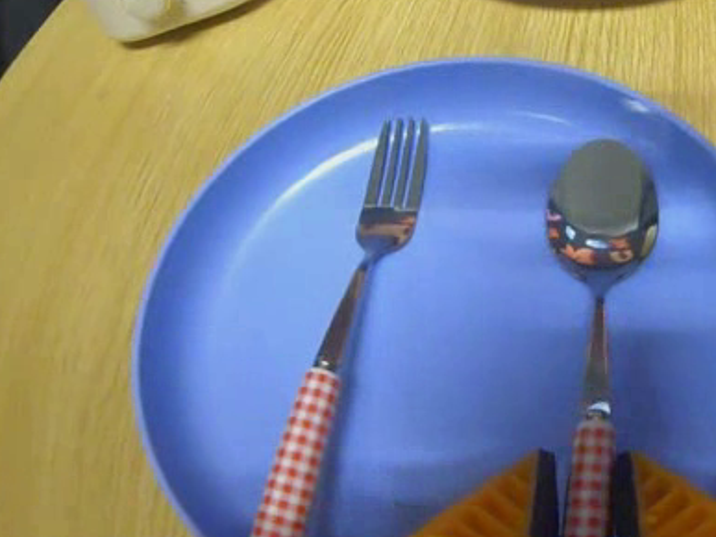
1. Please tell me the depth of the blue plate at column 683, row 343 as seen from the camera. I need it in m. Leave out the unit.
0.162
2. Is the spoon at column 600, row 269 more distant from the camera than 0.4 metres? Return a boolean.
false
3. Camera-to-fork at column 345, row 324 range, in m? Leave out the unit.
0.197
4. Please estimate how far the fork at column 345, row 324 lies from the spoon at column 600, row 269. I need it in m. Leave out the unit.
0.084
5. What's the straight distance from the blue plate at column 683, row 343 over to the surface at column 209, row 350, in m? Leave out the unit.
0.162
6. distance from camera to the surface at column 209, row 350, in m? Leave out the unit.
0.219
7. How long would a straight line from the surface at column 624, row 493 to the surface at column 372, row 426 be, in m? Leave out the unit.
0.096
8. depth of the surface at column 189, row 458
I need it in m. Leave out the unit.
0.195
